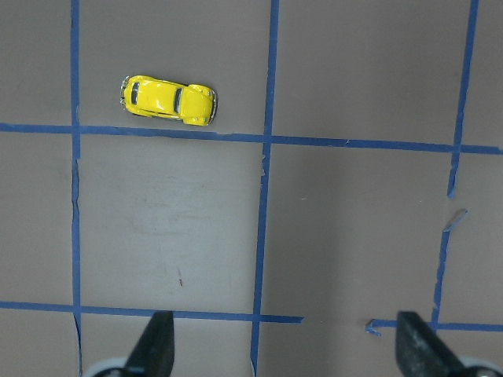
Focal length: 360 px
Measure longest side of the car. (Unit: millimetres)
113
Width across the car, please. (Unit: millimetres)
42
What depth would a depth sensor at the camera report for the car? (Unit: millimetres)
417
